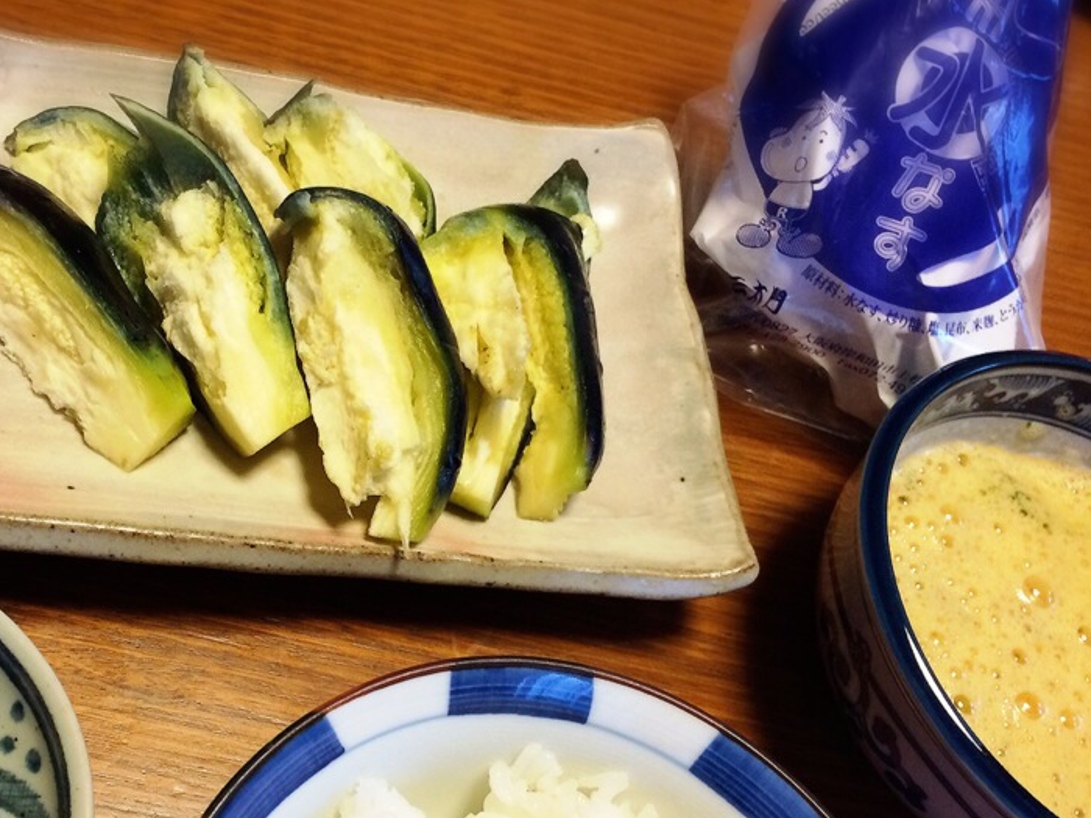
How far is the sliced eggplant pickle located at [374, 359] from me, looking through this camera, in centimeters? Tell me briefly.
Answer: The z-distance from the camera to the sliced eggplant pickle located at [374, 359] is 27.6 centimeters.
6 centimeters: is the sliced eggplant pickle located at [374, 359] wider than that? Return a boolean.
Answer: false
